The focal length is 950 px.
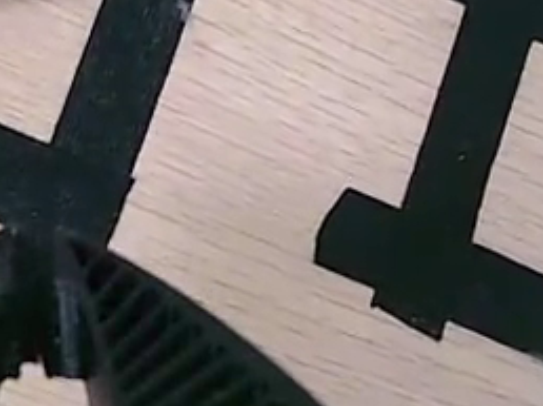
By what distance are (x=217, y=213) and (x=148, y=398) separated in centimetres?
10.3

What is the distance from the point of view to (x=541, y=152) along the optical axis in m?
0.234

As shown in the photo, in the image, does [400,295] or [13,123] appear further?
[400,295]

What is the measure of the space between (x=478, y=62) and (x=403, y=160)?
30 millimetres

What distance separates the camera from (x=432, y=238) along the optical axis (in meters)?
0.223

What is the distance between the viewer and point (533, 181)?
23.3cm

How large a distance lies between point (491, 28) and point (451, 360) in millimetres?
76

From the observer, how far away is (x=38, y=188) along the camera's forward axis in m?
0.190

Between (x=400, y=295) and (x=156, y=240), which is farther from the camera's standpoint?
(x=400, y=295)

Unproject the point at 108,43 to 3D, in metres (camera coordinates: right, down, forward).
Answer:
(-0.034, -0.033, 0.196)

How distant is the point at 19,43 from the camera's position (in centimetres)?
18.9

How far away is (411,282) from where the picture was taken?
0.724ft

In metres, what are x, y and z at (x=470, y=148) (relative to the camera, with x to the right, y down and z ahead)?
(0.044, -0.013, 0.227)

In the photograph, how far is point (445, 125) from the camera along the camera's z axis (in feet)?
0.738

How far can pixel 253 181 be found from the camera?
0.207 meters

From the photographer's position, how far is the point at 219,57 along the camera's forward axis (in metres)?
0.205

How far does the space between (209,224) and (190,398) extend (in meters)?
0.103

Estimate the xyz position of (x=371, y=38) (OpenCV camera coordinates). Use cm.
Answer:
(2.2, -3.7, 21.9)
